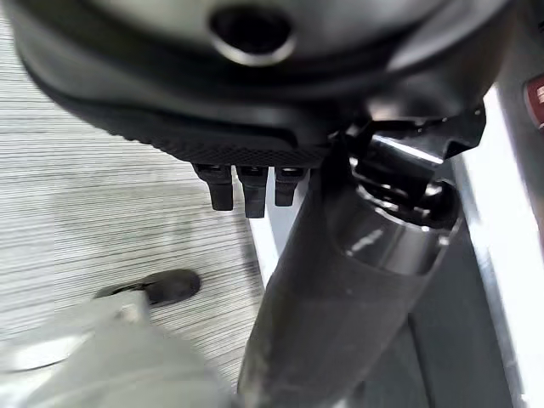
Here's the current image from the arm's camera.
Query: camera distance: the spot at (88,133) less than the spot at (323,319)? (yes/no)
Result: No.
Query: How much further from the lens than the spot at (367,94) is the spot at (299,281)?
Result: My estimate is 0.033 m.
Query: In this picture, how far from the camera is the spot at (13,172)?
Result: 0.504 m from the camera.
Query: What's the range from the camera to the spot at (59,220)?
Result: I'd say 0.524 m.
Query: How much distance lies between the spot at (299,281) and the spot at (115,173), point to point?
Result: approx 0.628 m
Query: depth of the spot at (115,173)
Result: Depth: 0.574 m.
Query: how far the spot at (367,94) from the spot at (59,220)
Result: About 0.669 m, straight-line.
